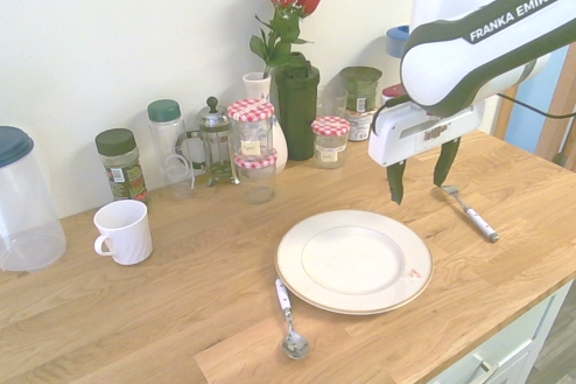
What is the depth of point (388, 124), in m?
0.616
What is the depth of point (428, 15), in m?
0.545
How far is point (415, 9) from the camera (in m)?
0.560
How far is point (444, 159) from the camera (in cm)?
73.6
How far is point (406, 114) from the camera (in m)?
0.622
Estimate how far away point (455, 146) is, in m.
0.723
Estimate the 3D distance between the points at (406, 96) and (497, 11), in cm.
22.4
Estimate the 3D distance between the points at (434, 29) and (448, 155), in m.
0.302
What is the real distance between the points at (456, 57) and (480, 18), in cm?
4.1
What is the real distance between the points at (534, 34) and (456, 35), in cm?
7.4
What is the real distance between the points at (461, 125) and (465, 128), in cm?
1.5
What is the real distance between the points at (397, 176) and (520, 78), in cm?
23.3
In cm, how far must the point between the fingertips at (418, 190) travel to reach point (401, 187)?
5.9
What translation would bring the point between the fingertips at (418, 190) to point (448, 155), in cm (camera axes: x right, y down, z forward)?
3.9, -5.3, -3.5
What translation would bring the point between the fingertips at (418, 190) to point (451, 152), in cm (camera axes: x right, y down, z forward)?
4.5, -5.9, -3.6
